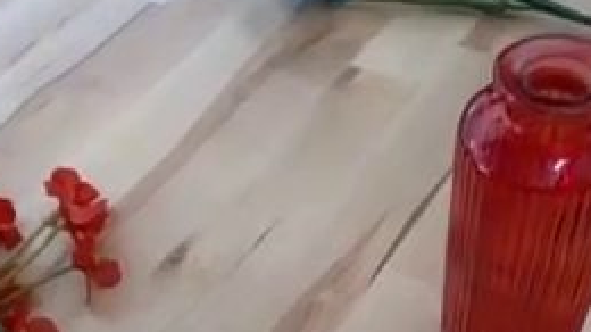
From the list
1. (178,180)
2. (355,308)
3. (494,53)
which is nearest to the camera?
(355,308)

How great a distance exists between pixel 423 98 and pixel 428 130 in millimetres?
24

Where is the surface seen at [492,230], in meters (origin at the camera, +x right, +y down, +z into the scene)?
(0.058, 0.019, 0.214)

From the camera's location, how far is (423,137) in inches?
14.60

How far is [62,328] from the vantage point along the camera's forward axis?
31.2 cm

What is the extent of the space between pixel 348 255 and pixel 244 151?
87 mm

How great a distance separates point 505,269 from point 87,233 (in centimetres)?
19.0

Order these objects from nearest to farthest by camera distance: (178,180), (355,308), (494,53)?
(355,308) < (178,180) < (494,53)

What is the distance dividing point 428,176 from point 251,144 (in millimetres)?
92

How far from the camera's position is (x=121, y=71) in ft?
1.429

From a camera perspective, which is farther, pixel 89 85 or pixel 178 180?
pixel 89 85

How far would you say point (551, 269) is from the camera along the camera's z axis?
21.8 cm

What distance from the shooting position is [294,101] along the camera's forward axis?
0.401m

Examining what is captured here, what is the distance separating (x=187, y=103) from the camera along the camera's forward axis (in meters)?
0.409

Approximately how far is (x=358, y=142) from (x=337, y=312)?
102 millimetres

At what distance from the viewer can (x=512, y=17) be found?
1.427 ft

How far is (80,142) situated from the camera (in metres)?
0.396

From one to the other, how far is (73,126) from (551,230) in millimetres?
279

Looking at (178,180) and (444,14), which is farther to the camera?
(444,14)

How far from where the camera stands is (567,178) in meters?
0.196

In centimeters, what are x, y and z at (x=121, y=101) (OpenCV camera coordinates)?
(-9.5, -3.4, 41.7)

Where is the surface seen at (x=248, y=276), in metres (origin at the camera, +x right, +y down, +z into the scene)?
(-0.020, 0.048, 0.320)
